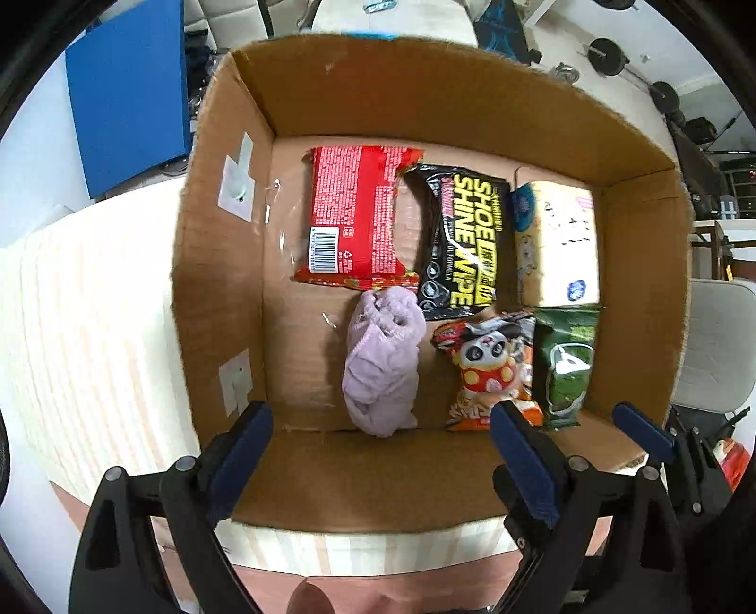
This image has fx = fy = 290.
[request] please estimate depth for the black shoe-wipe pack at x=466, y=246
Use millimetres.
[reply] ~188 millimetres
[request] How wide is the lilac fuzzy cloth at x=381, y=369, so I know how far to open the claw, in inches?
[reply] ~1.8 inches
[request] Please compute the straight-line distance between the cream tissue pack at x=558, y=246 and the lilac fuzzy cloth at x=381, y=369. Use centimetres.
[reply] ~14.8 centimetres
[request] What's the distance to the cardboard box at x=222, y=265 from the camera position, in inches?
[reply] ~5.5 inches
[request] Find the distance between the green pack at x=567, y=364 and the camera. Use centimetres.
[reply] ~18.7 centimetres
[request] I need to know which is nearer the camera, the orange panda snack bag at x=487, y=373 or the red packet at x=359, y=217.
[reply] The red packet
